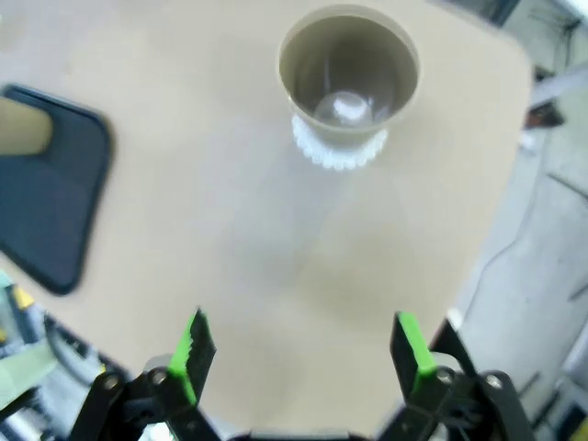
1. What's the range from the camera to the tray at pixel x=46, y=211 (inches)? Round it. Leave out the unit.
15
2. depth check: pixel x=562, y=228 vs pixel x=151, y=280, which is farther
pixel x=562, y=228
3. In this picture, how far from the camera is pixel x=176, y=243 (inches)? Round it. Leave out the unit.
14
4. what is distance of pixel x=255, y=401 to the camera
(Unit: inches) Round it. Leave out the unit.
14
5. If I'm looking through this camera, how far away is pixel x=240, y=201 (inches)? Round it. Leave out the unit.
14
